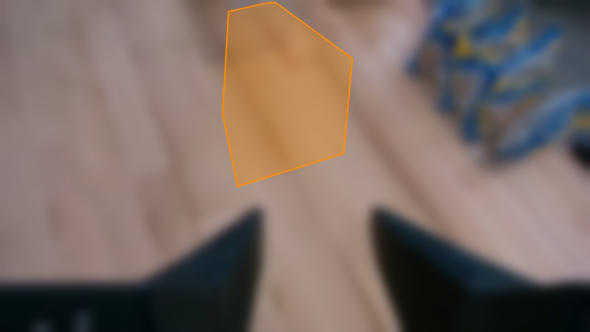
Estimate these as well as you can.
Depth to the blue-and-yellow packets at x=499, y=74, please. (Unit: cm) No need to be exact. 36 centimetres from the camera.
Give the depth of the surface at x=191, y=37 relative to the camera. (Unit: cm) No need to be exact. It's about 46 centimetres away.
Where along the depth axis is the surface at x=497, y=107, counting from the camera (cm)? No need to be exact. The surface at x=497, y=107 sits about 39 centimetres away.
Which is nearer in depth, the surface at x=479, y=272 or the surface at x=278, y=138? The surface at x=479, y=272, by the look of it.
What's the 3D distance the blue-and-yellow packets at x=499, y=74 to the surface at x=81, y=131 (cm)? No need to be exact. approx 53 centimetres
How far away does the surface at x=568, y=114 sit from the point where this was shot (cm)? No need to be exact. Looks like 35 centimetres.
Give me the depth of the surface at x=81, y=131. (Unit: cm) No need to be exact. The camera is 38 centimetres from the surface at x=81, y=131.
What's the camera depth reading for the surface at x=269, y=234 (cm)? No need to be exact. Roughly 34 centimetres from the viewpoint.
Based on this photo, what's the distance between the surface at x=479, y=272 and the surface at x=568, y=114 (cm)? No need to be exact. Straight line: 42 centimetres.
